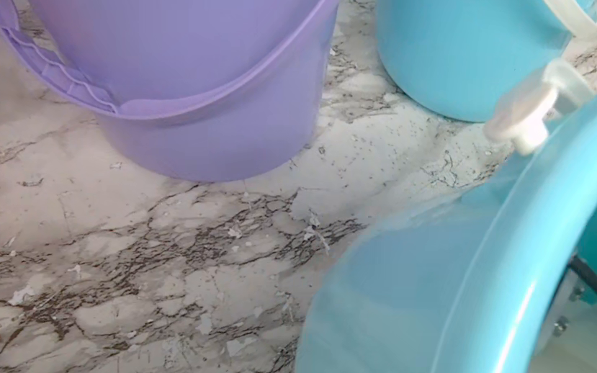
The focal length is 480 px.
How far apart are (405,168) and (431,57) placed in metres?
0.085

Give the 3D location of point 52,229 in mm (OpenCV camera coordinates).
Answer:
(-143, 28, 357)

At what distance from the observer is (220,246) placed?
1.149ft

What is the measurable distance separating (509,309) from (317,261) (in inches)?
10.78

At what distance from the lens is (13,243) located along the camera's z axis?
0.352 metres

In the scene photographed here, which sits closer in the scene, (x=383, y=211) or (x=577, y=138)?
(x=577, y=138)

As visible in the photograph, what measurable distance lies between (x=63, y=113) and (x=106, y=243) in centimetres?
10.9

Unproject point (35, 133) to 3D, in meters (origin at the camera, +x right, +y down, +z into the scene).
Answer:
(-0.167, -0.030, 0.402)

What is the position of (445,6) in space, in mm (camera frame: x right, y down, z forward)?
(105, -120, 343)

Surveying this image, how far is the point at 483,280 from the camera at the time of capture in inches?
2.99

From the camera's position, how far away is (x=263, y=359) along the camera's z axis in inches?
12.01

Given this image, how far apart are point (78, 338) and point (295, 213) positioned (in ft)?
0.472

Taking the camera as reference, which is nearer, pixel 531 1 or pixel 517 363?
pixel 517 363

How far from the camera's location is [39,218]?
1.187 ft

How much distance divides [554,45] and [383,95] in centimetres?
15.3

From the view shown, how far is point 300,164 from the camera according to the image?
393 millimetres

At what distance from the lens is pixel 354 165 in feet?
1.295

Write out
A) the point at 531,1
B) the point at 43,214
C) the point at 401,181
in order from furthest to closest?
the point at 401,181, the point at 43,214, the point at 531,1

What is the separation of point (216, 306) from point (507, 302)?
10.68 inches

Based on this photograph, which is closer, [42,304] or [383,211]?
[42,304]

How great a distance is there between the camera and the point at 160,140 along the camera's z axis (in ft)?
1.103

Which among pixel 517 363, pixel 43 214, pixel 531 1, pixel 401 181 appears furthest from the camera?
pixel 401 181

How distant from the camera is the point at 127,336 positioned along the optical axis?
12.41 inches
